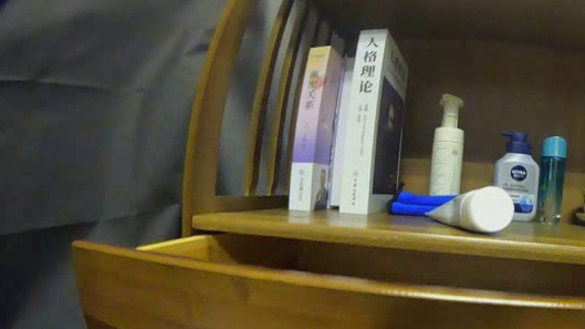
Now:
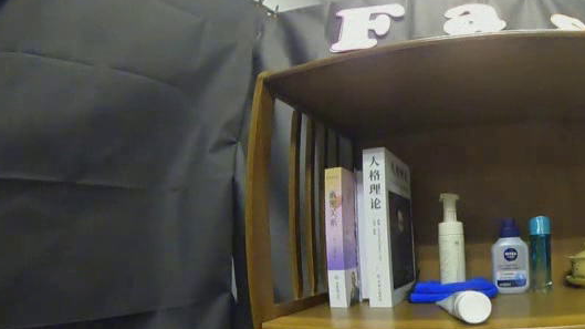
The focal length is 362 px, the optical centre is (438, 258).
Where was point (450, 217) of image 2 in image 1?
[450, 123]
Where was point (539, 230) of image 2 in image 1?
[553, 152]
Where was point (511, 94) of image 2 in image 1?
[543, 5]
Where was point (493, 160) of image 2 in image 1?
[505, 77]
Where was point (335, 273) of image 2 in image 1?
[301, 166]
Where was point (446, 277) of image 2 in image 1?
[437, 190]
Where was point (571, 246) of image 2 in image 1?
[584, 181]
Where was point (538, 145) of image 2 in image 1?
[557, 70]
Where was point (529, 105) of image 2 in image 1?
[558, 23]
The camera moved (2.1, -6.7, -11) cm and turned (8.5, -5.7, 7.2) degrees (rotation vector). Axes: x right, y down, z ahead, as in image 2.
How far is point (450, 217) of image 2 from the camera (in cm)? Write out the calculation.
In image 1: (450, 123)
Lens distortion: too large to triangulate
Depth by eye ≈ 62.2 cm
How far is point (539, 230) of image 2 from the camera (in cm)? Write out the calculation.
In image 1: (553, 152)
Lens distortion: too large to triangulate
Depth by eye ≈ 58.8 cm
